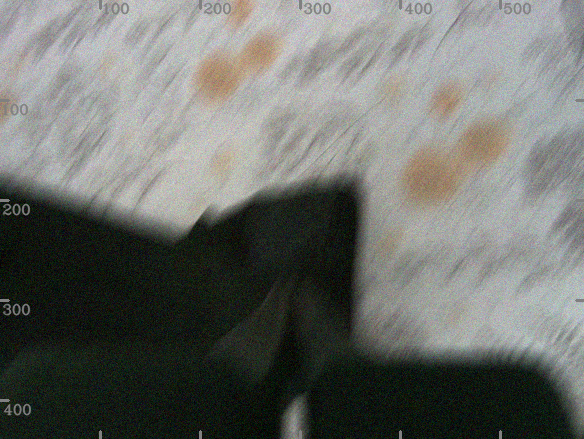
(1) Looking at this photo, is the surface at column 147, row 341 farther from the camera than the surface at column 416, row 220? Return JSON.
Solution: {"result": true}
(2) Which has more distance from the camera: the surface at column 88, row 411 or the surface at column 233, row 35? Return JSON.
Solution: {"result": "surface at column 233, row 35"}
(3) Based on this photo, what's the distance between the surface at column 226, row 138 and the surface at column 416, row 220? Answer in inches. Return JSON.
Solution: {"result_in": 6.2}
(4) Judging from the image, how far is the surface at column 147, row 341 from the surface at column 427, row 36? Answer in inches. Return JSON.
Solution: {"result_in": 12.3}
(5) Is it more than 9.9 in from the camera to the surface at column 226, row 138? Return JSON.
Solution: {"result": true}
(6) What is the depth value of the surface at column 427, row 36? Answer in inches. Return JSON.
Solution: {"result_in": 10.9}
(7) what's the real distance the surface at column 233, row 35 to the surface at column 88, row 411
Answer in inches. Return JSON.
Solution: {"result_in": 12.9}
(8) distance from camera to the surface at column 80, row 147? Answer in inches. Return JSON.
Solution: {"result_in": 13.9}
